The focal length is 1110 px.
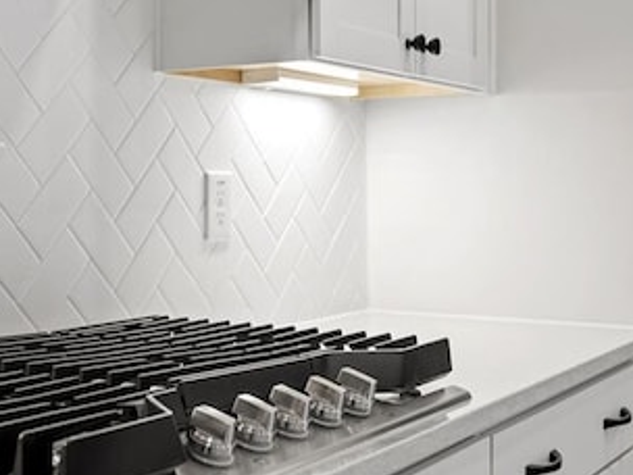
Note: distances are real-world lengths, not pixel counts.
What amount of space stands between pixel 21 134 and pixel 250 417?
74 centimetres

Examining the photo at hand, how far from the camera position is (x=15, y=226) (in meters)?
1.66

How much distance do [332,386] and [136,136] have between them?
2.64 ft

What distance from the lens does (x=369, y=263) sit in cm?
266

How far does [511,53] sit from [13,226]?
1.29m

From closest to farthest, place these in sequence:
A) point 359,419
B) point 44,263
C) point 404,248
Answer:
point 359,419, point 44,263, point 404,248

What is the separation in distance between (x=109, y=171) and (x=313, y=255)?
68 centimetres

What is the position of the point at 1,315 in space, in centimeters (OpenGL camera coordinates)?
(-47, -12, -164)

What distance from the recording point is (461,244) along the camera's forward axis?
2.55 metres

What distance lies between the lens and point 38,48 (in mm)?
1691

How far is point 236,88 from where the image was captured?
216 centimetres

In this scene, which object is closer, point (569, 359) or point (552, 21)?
point (569, 359)

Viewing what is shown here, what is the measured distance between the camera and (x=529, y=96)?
97.5 inches

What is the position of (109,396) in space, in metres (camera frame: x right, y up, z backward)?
(-0.21, -0.16, -1.13)

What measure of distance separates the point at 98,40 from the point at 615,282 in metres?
1.23

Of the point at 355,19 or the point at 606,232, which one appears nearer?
the point at 355,19

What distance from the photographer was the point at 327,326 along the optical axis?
2.39m

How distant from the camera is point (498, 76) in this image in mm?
2515

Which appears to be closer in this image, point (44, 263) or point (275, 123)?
point (44, 263)

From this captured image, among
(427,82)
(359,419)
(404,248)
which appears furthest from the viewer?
(404,248)

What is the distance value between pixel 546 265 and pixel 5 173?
128cm

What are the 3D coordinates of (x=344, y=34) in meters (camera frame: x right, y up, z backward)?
(0.05, 0.34, -1.86)

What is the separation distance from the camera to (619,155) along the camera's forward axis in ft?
7.85
